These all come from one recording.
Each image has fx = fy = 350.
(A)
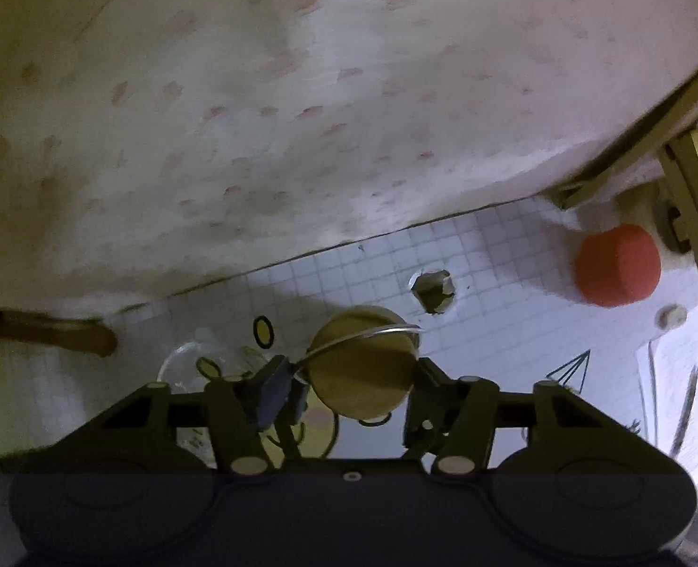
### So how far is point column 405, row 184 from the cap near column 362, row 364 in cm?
13.2 centimetres

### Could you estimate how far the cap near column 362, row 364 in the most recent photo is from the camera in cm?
14.4 centimetres

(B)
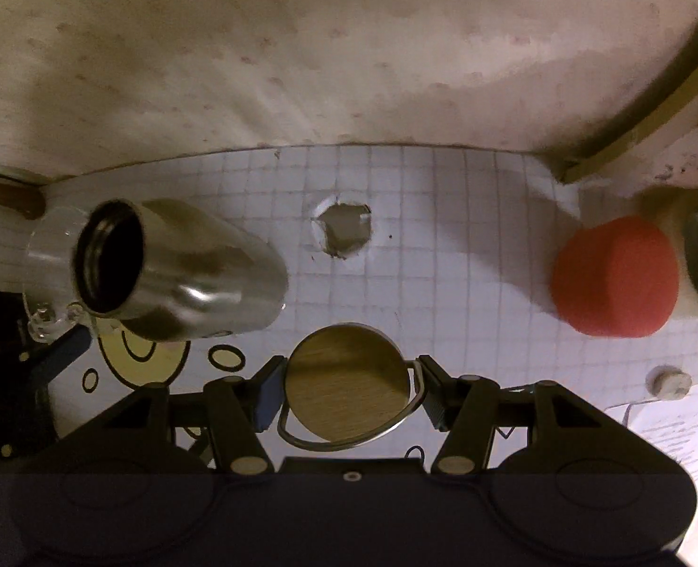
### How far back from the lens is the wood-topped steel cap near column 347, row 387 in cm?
12.9 centimetres

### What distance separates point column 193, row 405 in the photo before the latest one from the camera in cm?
8.6 centimetres

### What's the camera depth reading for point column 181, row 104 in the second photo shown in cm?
19.3 centimetres

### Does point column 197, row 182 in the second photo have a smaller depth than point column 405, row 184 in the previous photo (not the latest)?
No

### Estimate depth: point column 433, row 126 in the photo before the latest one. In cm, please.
15.6 centimetres

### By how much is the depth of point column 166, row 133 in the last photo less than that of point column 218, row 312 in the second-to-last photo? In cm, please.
11.2 centimetres

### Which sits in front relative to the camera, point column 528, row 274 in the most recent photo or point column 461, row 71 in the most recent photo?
Point column 461, row 71 in the most recent photo

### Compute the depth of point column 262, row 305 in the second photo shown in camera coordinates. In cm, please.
21.1 centimetres

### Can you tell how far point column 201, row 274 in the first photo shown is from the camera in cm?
30.9 centimetres

